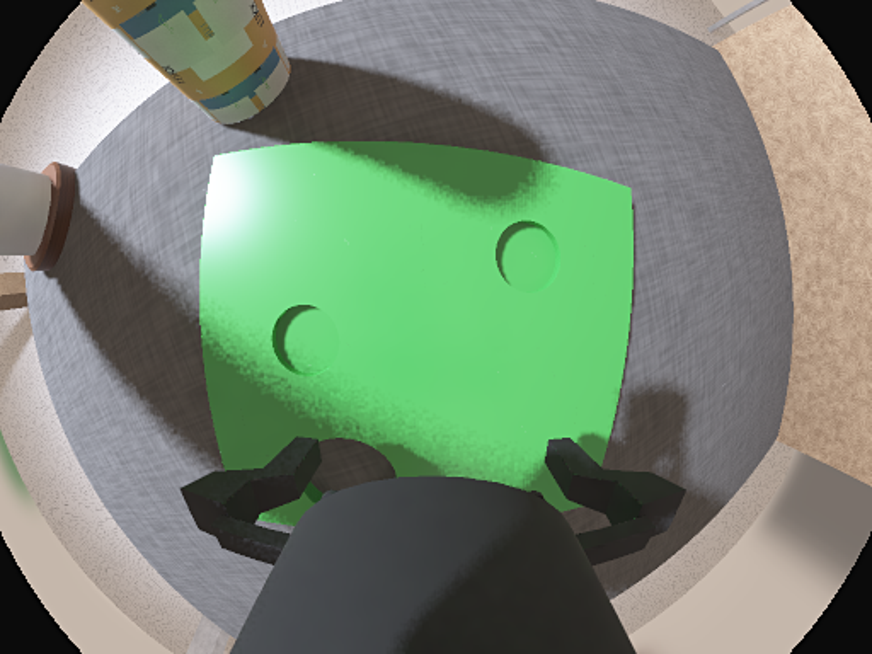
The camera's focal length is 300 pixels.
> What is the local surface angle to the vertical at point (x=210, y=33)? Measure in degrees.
0
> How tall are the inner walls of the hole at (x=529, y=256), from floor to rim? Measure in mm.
5
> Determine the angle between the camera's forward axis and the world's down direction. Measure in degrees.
11
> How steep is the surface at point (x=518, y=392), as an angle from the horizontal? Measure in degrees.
0
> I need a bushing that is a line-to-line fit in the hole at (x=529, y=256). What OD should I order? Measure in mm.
33
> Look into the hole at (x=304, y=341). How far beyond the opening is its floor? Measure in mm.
5
